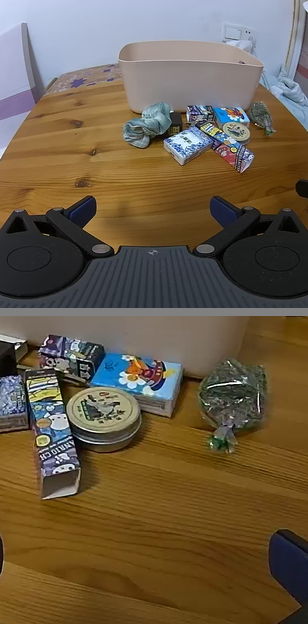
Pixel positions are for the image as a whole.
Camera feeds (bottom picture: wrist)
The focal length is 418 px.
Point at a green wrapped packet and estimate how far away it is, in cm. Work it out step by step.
Location: (235, 396)
Edges: (198, 402), (264, 410)
Span in the image = sqrt((264 - 198)**2 + (410 - 402)**2) = 66 px
Physical span ~ 5.2 cm
Distance from the camera = focal length * physical span / span in the image = 418 * 5.2 / 66 = 32.9 cm
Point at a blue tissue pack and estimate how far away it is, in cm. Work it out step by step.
Location: (140, 382)
Edges: (97, 370), (179, 392)
Span in the image = sqrt((179 - 97)**2 + (392 - 370)**2) = 85 px
Physical span ~ 6.6 cm
Distance from the camera = focal length * physical span / span in the image = 418 * 6.6 / 85 = 32.5 cm
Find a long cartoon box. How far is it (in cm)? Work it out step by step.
Location: (51, 429)
Edges: (34, 436), (72, 430)
Span in the image = sqrt((72 - 34)**2 + (436 - 430)**2) = 38 px
Physical span ~ 2.5 cm
Distance from the camera = focal length * physical span / span in the image = 418 * 2.5 / 38 = 27.5 cm
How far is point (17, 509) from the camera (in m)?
0.248
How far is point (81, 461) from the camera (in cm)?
28.1
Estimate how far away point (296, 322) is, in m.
0.477
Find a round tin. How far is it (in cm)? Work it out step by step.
Location: (105, 416)
Edges: (72, 429), (139, 406)
Span in the image = sqrt((139 - 72)**2 + (429 - 406)**2) = 71 px
Physical span ~ 5.1 cm
Distance from the camera = focal length * physical span / span in the image = 418 * 5.1 / 71 = 30.0 cm
